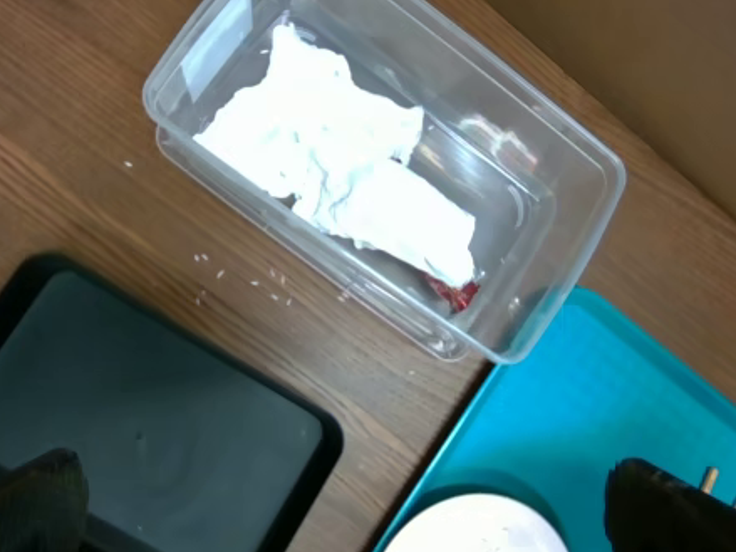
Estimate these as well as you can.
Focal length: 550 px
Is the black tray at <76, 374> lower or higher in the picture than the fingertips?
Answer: higher
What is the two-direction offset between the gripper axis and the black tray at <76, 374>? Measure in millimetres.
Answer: 210 left, then 171 down
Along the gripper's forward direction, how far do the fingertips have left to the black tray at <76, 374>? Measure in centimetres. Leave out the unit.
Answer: 27.2
